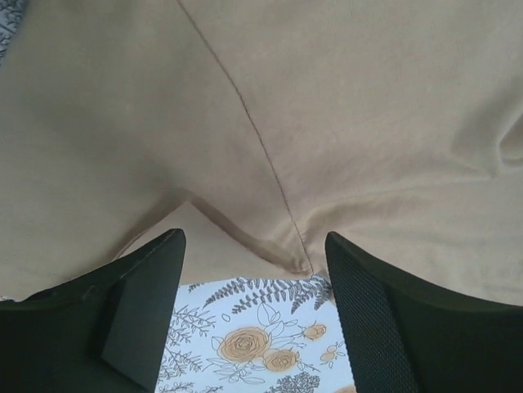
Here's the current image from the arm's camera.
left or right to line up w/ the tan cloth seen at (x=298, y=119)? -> The answer is right.
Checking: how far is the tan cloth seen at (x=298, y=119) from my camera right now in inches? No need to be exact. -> That's 7 in.
